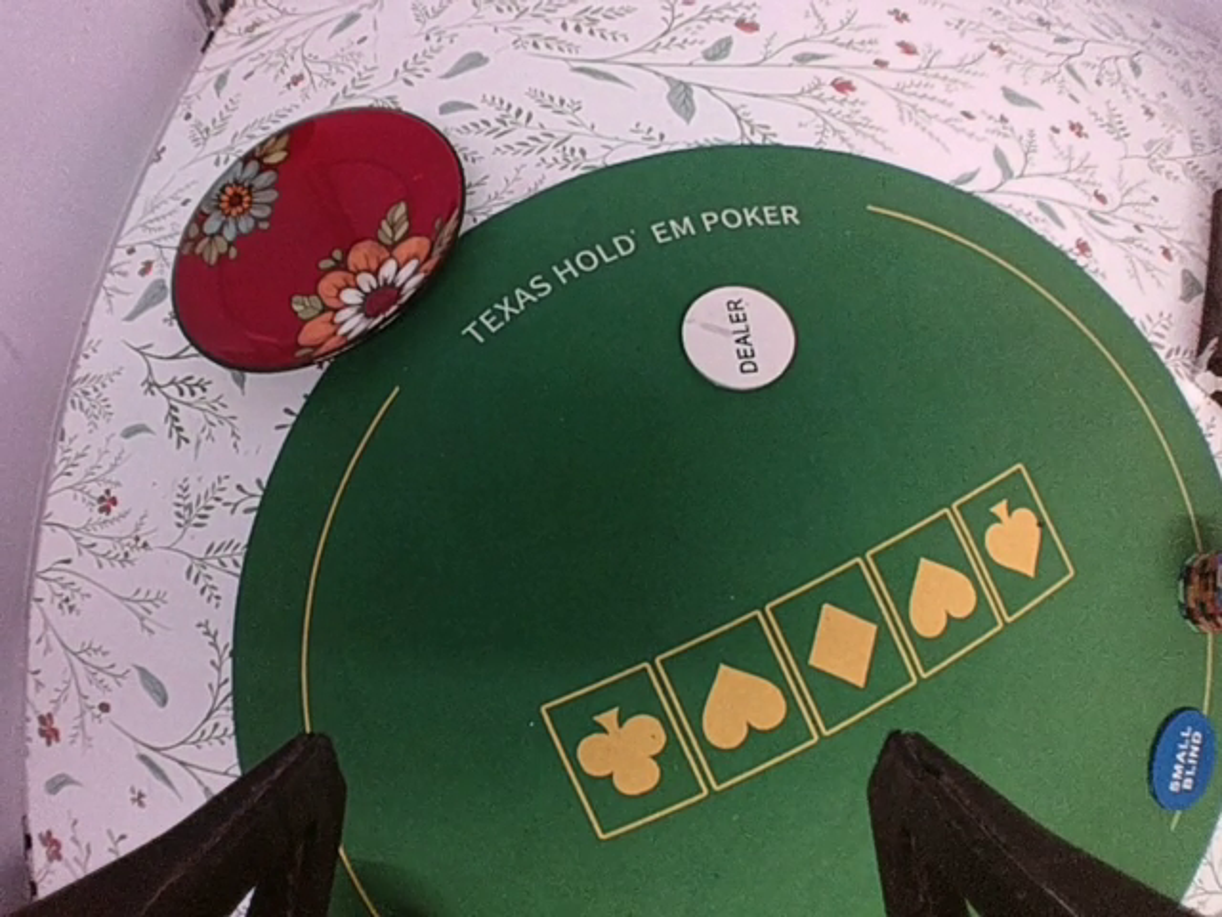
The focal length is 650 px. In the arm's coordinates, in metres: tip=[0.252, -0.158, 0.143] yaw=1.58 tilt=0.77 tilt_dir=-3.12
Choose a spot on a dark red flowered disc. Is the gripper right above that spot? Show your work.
Dark red flowered disc: pixel (316, 237)
Spot straight below the gripper: (613, 713)
Gap right in the picture ≈ -0.145 m
Gap up in the picture ≈ 0.208 m
Picture right, in the arm's axes = (cos(yaw), sin(yaw)) = (cos(1.58), sin(1.58)) = (-0.009, 1.000)
Picture up, in the arm's axes = (-sin(yaw), cos(yaw)) = (-1.000, -0.009)
Move = gap right × picture right + gap up × picture up = -0.145 × (-0.009, 1.000) + 0.208 × (-1.000, -0.009) = (-0.207, -0.147) m
Goal = tip + move = (0.252, -0.158) + (-0.207, -0.147) = (0.045, -0.305) m
Length of the move = √((-0.207)² + (-0.147)²) = 0.254 m
Lined up (within 0.02 m)? 0.254 ≥ 0.02, so no
